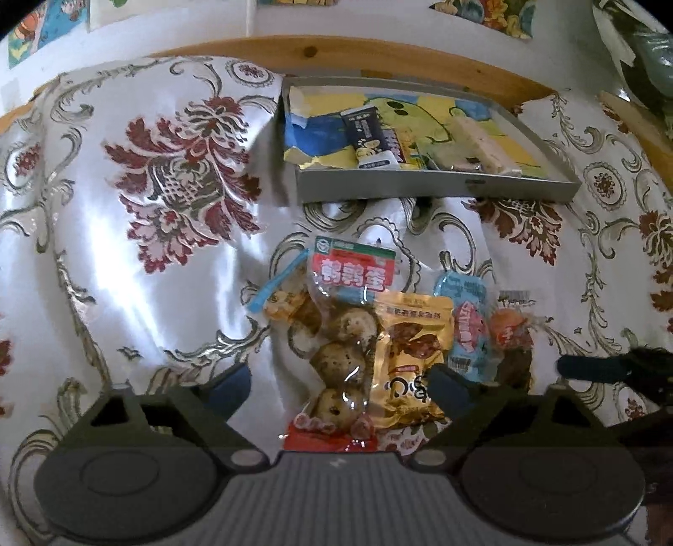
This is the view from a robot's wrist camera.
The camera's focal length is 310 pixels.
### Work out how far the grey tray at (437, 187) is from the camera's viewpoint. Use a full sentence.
The estimated depth of the grey tray at (437, 187) from the camera is 27.1cm.

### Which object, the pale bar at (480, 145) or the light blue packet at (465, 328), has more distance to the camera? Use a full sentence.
Ranking the pale bar at (480, 145) and the light blue packet at (465, 328) by depth, the farther comes out as the pale bar.

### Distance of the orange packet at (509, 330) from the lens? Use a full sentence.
The distance from the camera to the orange packet at (509, 330) is 21.4cm.

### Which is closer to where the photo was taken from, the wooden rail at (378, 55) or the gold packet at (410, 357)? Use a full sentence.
Between the wooden rail at (378, 55) and the gold packet at (410, 357), the lens is nearest to the gold packet.

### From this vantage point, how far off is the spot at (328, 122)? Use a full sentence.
By my estimate, the spot at (328, 122) is 34.8cm from the camera.

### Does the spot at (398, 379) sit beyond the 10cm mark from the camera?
yes

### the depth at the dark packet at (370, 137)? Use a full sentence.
The estimated depth of the dark packet at (370, 137) from the camera is 30.5cm.

